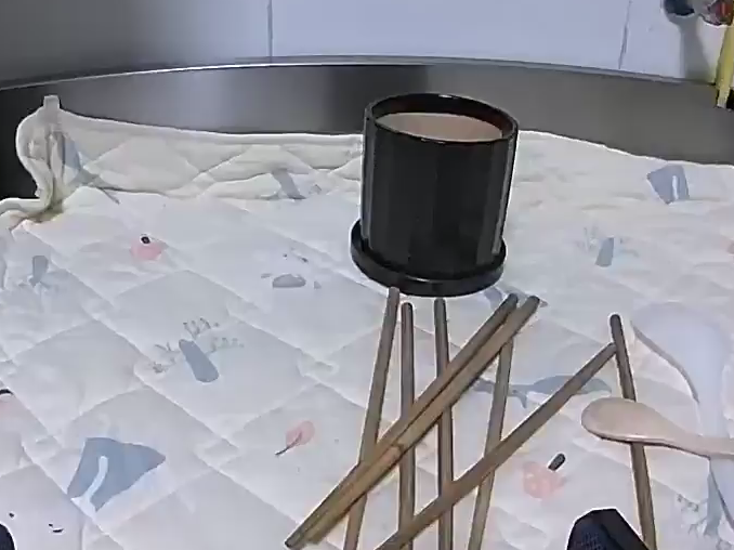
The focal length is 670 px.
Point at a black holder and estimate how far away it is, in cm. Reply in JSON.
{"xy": [436, 206], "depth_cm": 41.1}
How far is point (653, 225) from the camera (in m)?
0.524
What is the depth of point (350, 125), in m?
0.552
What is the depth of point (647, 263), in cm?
47.8
